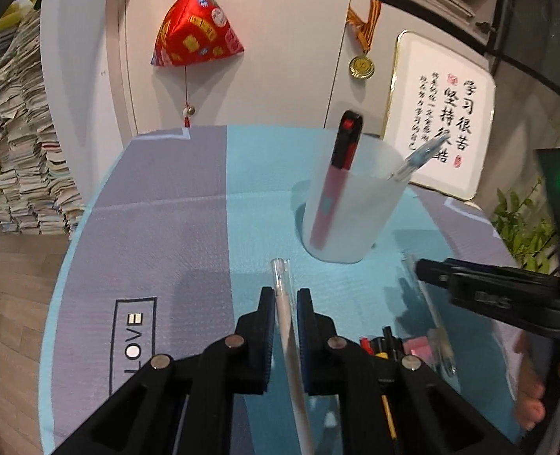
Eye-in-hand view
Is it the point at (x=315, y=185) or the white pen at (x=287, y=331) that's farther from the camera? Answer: The point at (x=315, y=185), by depth.
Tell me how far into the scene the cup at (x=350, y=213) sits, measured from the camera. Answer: 0.164 m, roughly.
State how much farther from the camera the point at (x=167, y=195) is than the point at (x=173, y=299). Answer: Around 0.078 m, I think.
